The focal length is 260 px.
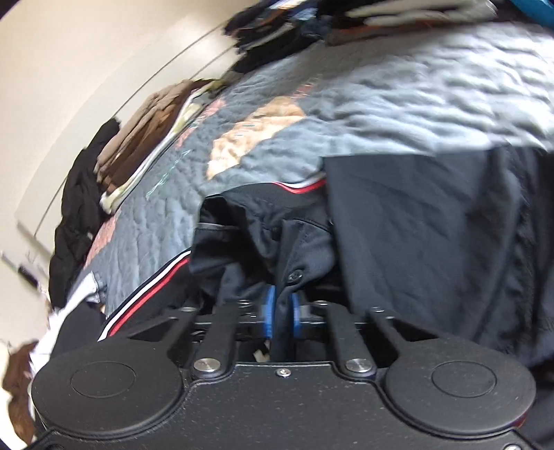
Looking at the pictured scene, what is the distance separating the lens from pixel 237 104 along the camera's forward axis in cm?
64.6

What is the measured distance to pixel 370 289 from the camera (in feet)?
0.410

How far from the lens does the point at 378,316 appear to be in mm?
84

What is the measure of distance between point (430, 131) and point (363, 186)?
0.292 feet

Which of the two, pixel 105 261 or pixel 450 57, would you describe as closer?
pixel 450 57

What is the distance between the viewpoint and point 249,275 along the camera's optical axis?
0.613 feet

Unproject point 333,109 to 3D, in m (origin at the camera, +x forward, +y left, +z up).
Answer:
(0.299, -0.063, 0.150)

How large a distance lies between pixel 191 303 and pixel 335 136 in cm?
21.7

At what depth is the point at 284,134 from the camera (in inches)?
12.99

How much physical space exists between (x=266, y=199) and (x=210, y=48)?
1440 mm

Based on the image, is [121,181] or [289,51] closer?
[289,51]

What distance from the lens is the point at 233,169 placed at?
1.186 ft

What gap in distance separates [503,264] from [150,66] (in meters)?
1.547

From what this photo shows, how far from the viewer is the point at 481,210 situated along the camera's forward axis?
107mm

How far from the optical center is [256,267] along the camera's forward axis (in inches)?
7.44

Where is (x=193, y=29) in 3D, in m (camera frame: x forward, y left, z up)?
(1.090, 0.519, 1.137)

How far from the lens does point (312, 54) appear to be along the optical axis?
545mm

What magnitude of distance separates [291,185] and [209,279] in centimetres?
11.7

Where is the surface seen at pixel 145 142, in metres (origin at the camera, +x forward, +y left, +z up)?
(0.844, 0.522, 0.327)

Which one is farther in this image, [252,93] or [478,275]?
[252,93]

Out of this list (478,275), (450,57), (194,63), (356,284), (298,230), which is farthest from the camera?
(194,63)

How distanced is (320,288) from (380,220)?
0.055 m

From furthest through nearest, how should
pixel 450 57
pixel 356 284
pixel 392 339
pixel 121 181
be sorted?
1. pixel 121 181
2. pixel 450 57
3. pixel 356 284
4. pixel 392 339
